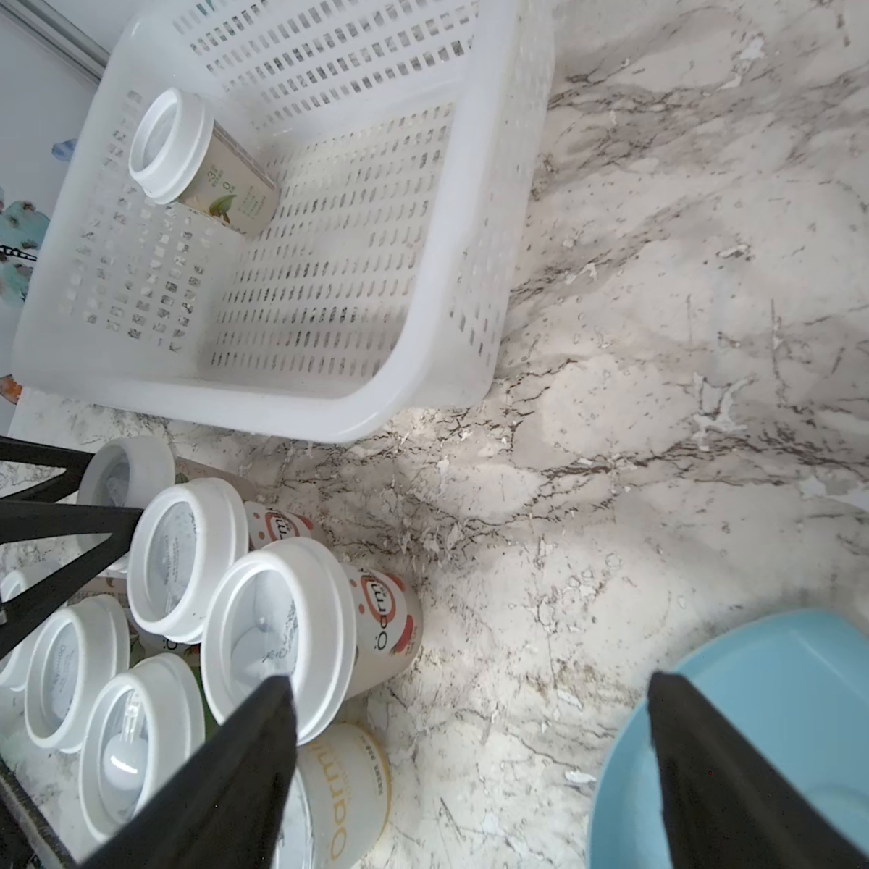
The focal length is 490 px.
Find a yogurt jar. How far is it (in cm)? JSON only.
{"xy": [188, 164], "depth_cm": 31.4}
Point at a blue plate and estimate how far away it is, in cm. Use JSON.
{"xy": [864, 740], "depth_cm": 14.9}
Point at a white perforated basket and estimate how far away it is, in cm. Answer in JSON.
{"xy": [328, 324], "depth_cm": 32.1}
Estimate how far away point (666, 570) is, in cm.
19.0
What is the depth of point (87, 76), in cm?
65.6
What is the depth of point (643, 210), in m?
0.228
